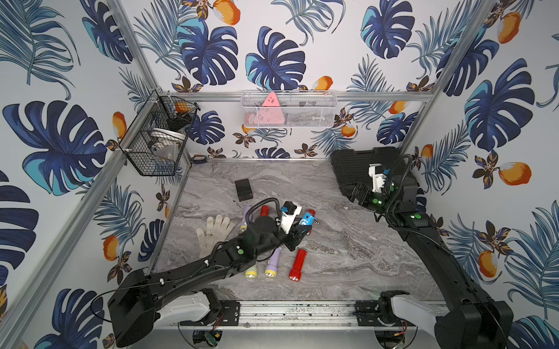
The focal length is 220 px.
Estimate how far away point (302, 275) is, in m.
0.847
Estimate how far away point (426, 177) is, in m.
1.012
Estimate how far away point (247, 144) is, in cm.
120.7
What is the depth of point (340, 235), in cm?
95.6
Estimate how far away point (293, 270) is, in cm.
83.7
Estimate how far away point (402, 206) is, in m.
0.594
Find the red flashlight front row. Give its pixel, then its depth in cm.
(295, 274), 81.3 cm
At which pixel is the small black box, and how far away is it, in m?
(243, 187), 1.074 m
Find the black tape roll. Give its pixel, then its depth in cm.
(197, 158), 124.7 cm
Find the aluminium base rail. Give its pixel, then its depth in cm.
(271, 315), 77.2 cm
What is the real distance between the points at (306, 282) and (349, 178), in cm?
52.3
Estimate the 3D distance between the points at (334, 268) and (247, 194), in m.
0.505
